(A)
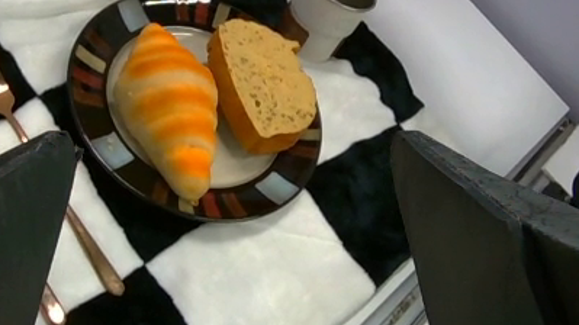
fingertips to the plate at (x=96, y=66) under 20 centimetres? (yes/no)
no
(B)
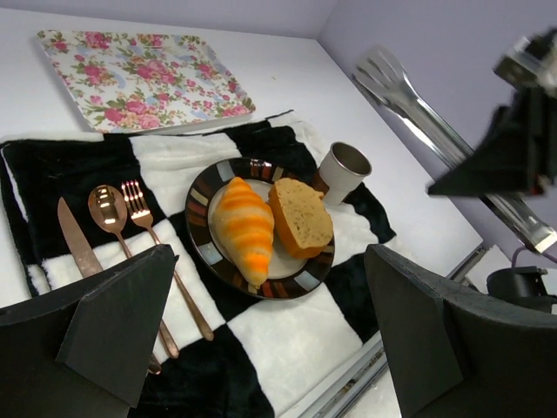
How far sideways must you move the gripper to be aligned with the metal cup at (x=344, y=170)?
10.5 centimetres to the right
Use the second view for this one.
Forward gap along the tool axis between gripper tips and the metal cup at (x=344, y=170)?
approximately 30.2 centimetres
